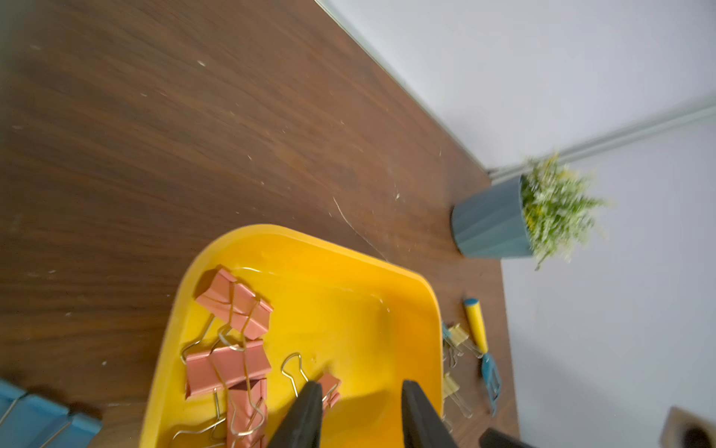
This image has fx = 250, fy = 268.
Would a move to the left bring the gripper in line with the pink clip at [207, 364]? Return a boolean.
true

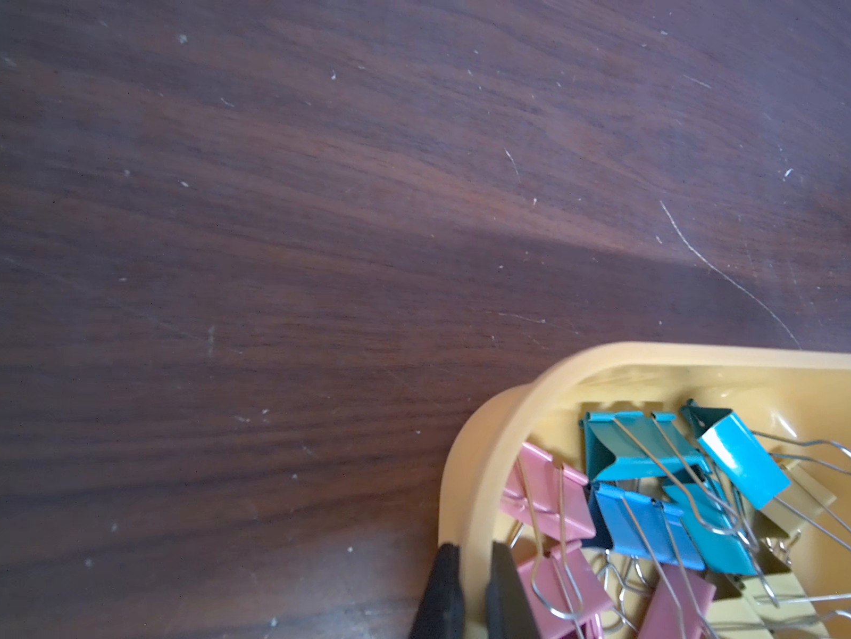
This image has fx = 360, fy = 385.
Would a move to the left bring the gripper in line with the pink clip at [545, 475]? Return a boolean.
false

